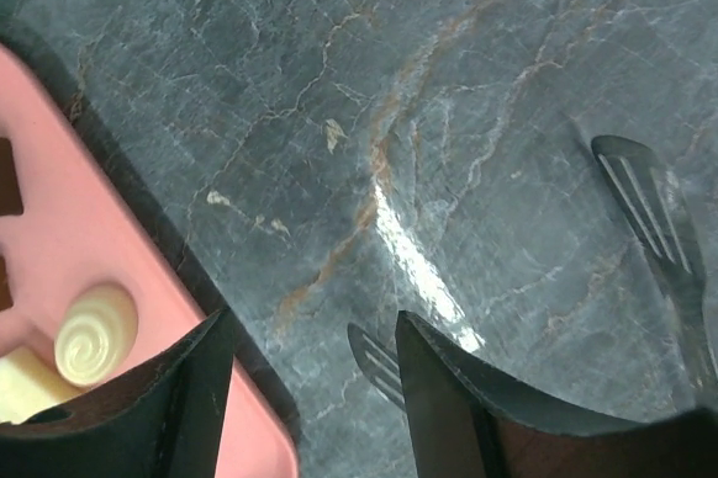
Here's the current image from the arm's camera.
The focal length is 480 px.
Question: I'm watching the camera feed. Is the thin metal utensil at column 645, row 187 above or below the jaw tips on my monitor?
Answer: above

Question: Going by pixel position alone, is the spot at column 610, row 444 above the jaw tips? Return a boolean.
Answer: false

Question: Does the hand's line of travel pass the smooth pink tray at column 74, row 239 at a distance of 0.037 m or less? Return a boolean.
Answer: false

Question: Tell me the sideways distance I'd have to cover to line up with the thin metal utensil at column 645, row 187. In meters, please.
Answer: 0.107 m to the right

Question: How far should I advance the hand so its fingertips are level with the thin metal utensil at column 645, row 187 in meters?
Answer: 0.035 m

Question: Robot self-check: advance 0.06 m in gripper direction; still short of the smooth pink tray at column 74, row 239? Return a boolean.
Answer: false

